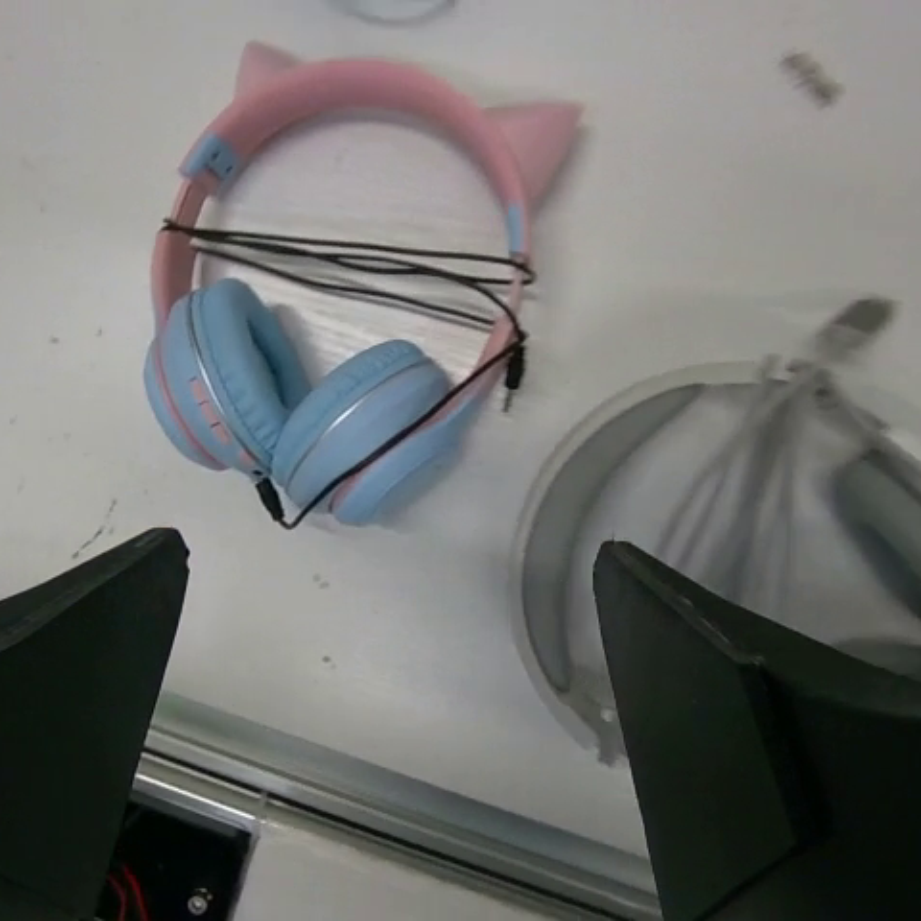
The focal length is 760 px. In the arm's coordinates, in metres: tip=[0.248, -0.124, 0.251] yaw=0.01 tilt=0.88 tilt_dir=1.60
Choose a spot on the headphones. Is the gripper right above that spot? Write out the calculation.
Headphones: at (354, 442)
Spot straight below the gripper: (419, 499)
Offset right in the picture ≈ -0.025 m
Offset up in the picture ≈ 0.026 m
Picture right, in the arm's axes = (cos(yaw), sin(yaw)) = (cos(0.01), sin(0.01)) = (1.000, 0.010)
Picture up, in the arm's axes = (-sin(yaw), cos(yaw)) = (-0.010, 1.000)
Move = offset right * picture right + offset up * picture up = -0.025 * (1.000, 0.010) + 0.026 * (-0.010, 1.000) = (-0.025, 0.026) m
New position = tip + move = (0.248, -0.124) + (-0.025, 0.026) = (0.223, -0.098) m
Length of the move = sqrt((-0.025)^2 + 0.026^2) = 0.036 m
Lined up (within 0.02 m)? 0.036 >= 0.02, so no
